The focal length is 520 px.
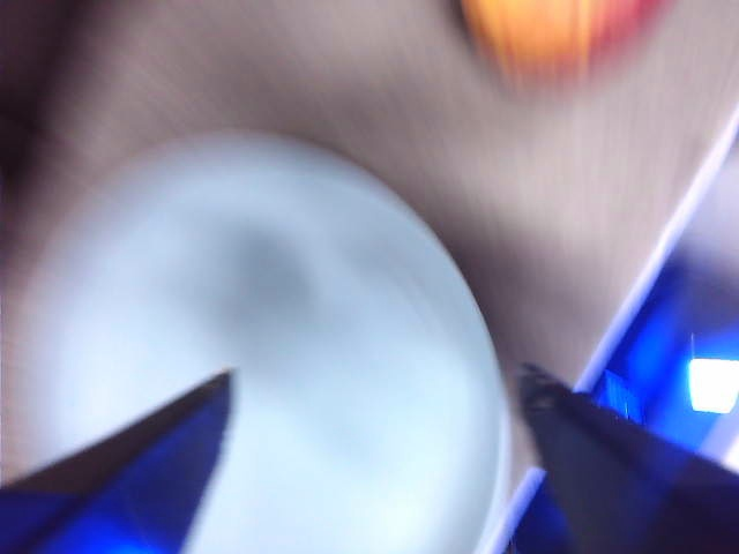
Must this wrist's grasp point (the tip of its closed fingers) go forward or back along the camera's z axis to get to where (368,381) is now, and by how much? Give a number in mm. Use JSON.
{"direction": "forward", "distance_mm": 69}

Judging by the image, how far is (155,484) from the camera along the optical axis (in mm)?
76

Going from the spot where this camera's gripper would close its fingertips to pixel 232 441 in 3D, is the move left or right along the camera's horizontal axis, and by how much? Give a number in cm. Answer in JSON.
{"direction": "left", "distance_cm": 2.8}

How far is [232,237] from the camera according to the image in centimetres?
22.3

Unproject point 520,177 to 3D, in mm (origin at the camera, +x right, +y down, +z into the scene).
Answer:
(52, -37, 191)

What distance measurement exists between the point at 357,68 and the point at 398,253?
7.6 cm

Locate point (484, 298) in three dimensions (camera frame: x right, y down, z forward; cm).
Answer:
(3.9, 0.8, 19.2)

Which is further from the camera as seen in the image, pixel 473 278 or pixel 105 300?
pixel 105 300

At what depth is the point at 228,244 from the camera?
223mm

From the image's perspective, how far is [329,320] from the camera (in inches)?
8.20

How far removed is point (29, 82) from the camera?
261mm

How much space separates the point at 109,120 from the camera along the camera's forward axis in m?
0.25

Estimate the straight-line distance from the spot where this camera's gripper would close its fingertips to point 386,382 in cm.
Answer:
6.8

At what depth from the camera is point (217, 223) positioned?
224 millimetres

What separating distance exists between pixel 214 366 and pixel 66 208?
116 mm

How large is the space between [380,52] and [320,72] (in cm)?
2.6

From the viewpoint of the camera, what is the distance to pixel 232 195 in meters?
0.22

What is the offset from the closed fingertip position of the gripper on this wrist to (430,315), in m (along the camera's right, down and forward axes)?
(0.020, -0.013, 0.064)

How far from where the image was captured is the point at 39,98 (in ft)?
0.86

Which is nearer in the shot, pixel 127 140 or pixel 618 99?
pixel 618 99

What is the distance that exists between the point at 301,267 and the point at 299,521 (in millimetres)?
101

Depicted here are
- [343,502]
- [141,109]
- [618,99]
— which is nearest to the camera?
[618,99]

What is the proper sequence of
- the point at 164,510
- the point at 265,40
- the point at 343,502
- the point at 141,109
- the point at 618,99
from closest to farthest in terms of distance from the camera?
1. the point at 164,510
2. the point at 618,99
3. the point at 343,502
4. the point at 265,40
5. the point at 141,109

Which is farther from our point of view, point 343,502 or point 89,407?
point 89,407

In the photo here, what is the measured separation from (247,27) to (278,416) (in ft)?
0.54

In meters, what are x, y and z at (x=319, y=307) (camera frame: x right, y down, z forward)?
(-0.024, 0.012, 0.210)

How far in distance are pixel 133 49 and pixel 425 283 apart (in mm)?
176
